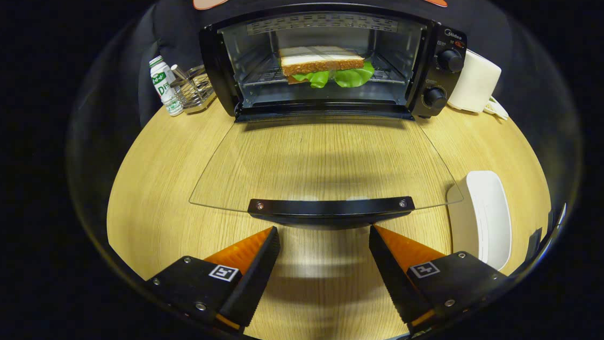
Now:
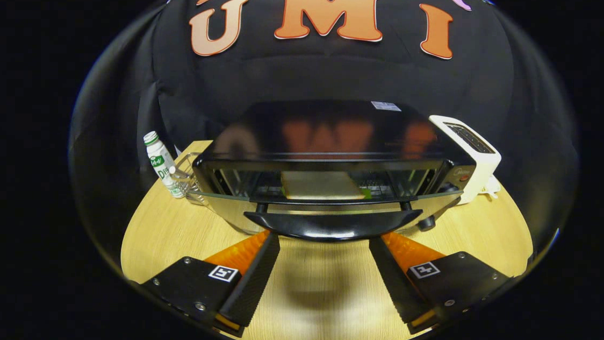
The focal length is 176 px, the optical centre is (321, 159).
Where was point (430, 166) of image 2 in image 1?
[421, 25]
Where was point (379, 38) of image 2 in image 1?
out of view
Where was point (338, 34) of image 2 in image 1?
out of view
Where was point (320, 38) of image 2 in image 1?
out of view
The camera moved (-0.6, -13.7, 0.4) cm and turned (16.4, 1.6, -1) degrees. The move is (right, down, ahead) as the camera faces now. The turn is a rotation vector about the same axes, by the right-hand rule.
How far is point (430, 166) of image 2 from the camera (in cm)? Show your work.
In image 1: (421, 25)
Lens distortion: too large to triangulate
Depth ~ 16.0 cm
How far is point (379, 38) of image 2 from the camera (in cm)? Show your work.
In image 1: out of view, so can't triangulate
Depth ~ 40.9 cm
